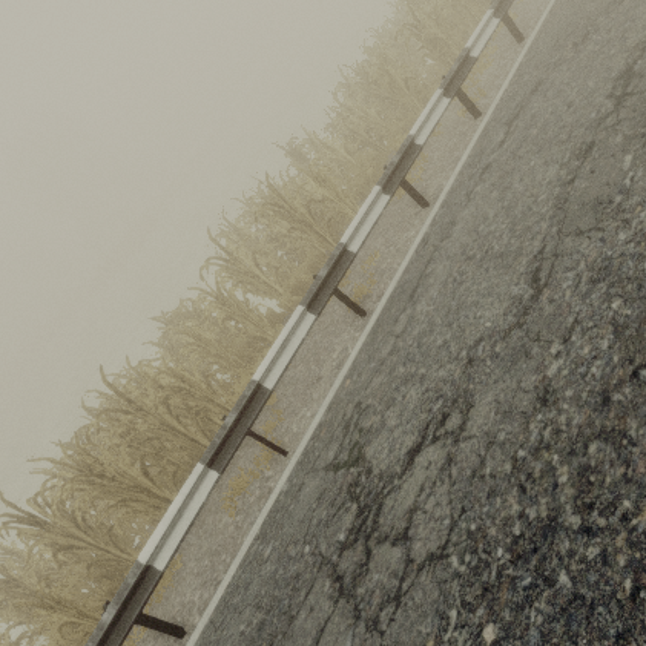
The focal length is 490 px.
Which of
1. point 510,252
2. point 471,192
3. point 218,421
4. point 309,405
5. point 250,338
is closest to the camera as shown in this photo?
point 510,252

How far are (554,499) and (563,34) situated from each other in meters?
6.81

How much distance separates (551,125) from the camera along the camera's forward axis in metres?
5.40

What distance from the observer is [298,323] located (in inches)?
238

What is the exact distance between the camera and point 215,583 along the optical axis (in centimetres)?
581

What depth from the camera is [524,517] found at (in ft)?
10.2

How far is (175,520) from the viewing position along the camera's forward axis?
17.9 ft

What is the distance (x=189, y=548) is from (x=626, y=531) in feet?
18.4

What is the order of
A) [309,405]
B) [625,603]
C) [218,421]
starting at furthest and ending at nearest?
[218,421] → [309,405] → [625,603]

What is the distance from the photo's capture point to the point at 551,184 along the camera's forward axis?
4740mm

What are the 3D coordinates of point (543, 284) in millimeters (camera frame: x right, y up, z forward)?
(1909, 337, 4051)

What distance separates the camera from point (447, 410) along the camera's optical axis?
4.16 meters

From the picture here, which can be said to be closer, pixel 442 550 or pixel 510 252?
pixel 442 550

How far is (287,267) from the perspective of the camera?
1021cm

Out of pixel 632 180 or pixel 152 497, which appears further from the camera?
pixel 152 497

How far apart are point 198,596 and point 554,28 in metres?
9.20

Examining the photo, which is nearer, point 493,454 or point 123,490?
point 493,454

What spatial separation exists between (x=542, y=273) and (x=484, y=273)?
2.46 feet

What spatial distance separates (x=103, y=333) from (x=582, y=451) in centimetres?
3450

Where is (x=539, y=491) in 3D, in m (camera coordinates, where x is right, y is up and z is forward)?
(1.37, -1.05, 3.11)

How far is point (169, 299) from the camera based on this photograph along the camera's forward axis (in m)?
23.6
